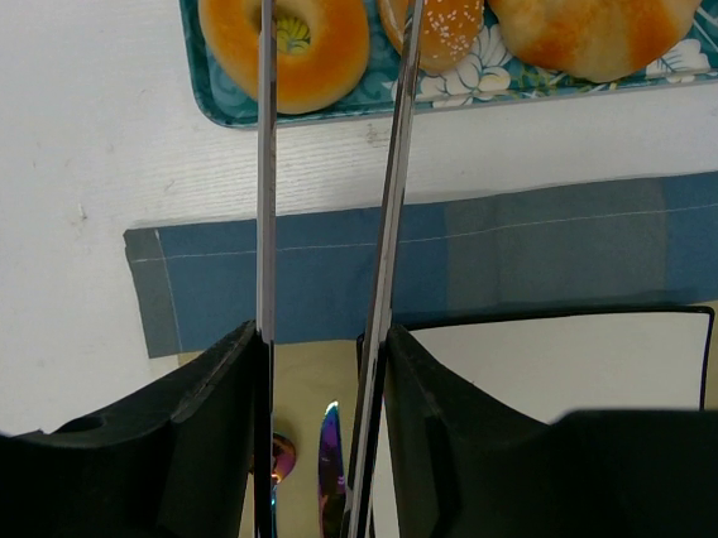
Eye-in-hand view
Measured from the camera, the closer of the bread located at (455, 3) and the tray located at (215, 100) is the bread.
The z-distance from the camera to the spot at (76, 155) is 30 cm.
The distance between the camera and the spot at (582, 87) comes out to 28 cm.
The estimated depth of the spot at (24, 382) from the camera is 32 cm.
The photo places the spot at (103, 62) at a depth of 29 cm.
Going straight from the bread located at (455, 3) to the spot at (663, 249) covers 19 cm.
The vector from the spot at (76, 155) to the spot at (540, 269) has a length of 30 cm.
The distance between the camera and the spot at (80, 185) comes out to 30 cm.
